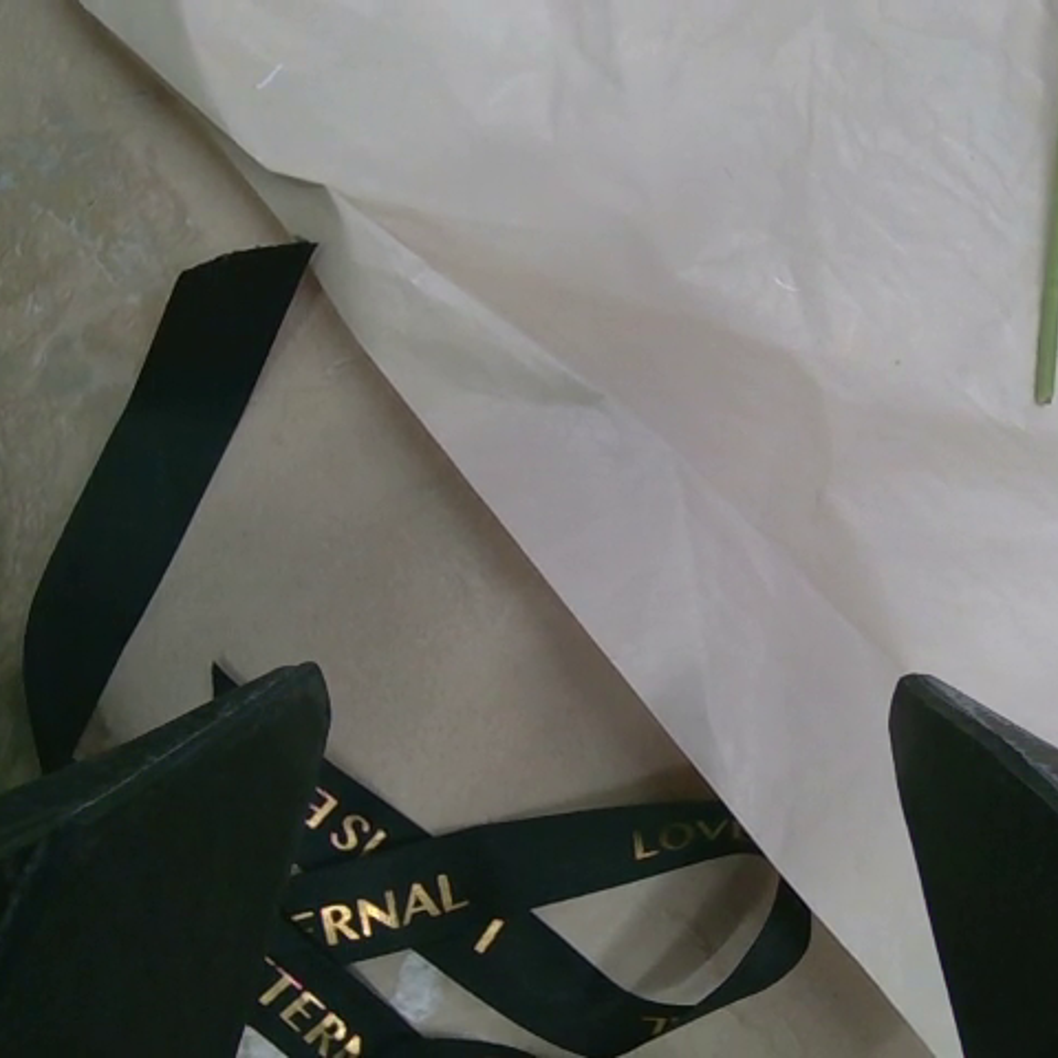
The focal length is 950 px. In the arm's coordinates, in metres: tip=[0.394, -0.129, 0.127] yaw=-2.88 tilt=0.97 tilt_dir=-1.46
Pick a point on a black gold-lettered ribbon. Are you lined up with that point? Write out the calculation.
Black gold-lettered ribbon: at (397, 887)
Spot straight below the gripper: (529, 667)
Error right in the image ≈ -0.032 m
Error up in the image ≈ -0.055 m
Image right, in the arm's axes = (cos(yaw), sin(yaw)) = (cos(-2.88), sin(-2.88)) = (-0.966, -0.259)
Image up, in the arm's axes = (-sin(yaw), cos(yaw)) = (0.259, -0.966)
Move = error right × image right + error up × image up = -0.032 × (-0.966, -0.259) + (-0.055) × (0.259, -0.966) = (0.017, 0.061) m
Target = tip + move = (0.394, -0.129) + (0.017, 0.061) = (0.411, -0.068) m
Length of the move = √(0.017² + 0.061²) = 0.063 m
Lined up (within 0.02 m)? 0.063 ≥ 0.02, so no
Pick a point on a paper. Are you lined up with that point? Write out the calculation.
Paper: at (671, 214)
Spot straight below the gripper: (529, 667)
Error right in the image ≈ 0.037 m
Error up in the image ≈ 0.131 m
Image right, in the arm's axes = (cos(yaw), sin(yaw)) = (cos(-2.88), sin(-2.88)) = (-0.966, -0.259)
Image up, in the arm's axes = (-sin(yaw), cos(yaw)) = (0.259, -0.966)
Move = error right × image right + error up × image up = 0.037 × (-0.966, -0.259) + 0.131 × (0.259, -0.966) = (-0.002, -0.136) m
Target = tip + move = (0.394, -0.129) + (-0.002, -0.136) = (0.392, -0.265) m
Length of the move = √((-0.002)² + (-0.136)²) = 0.136 m
Lined up (within 0.02 m)? 0.136 ≥ 0.02, so no
